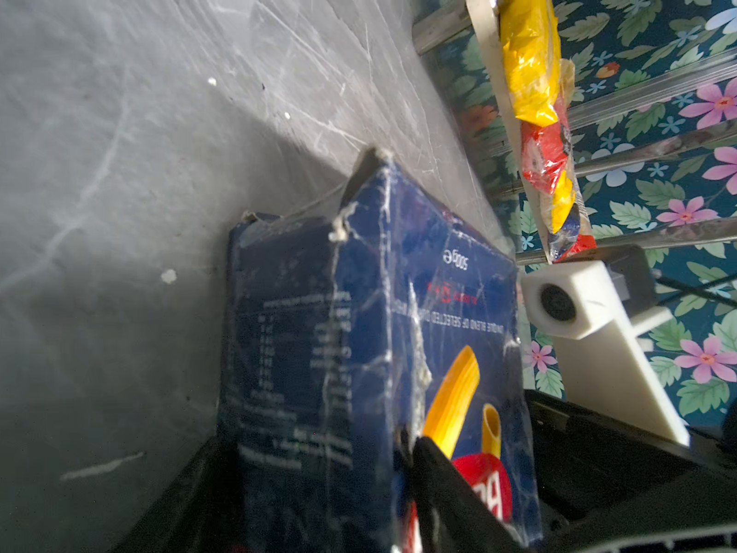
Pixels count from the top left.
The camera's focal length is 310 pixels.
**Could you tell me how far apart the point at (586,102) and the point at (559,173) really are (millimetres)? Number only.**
559

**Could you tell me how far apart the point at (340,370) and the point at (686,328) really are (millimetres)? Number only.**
811

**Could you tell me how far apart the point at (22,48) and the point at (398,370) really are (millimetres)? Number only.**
122

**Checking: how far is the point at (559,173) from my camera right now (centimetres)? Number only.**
35.3

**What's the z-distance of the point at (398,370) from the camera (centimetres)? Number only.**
7.8

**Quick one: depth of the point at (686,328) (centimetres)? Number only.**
64.9

